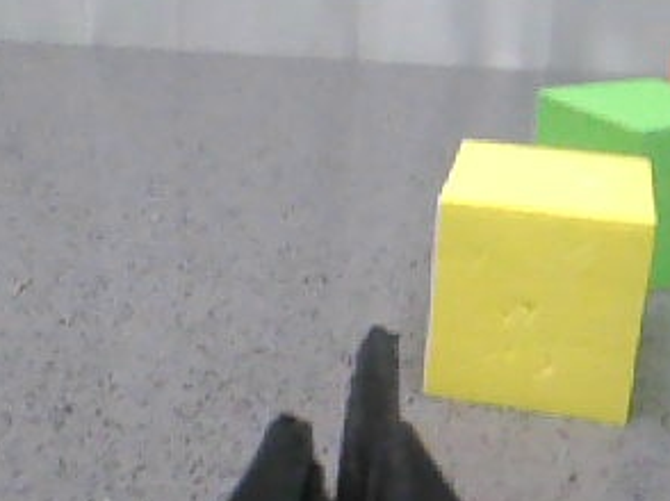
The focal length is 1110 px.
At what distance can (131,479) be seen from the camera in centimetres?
29.0

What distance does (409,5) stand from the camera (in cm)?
75.0

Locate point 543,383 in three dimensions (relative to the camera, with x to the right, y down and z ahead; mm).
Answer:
(61, 39, 326)

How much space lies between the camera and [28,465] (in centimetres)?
29.5

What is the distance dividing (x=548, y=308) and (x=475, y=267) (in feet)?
0.078

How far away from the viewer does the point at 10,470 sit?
29.3 cm

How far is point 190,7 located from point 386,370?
658 millimetres

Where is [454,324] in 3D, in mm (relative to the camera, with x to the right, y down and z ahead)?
(35, 22, 326)

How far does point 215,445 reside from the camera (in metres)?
0.306

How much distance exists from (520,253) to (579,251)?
0.053 feet

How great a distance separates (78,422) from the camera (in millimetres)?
315

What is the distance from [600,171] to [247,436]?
13.3 cm

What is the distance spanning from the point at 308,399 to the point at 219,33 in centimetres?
47.9

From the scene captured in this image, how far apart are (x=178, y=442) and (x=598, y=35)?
1.735 ft

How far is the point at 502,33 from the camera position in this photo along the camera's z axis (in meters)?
0.751

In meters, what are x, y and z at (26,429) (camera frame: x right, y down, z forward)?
(-0.085, 0.049, 0.312)

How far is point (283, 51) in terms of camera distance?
767 millimetres

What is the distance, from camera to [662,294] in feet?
1.349
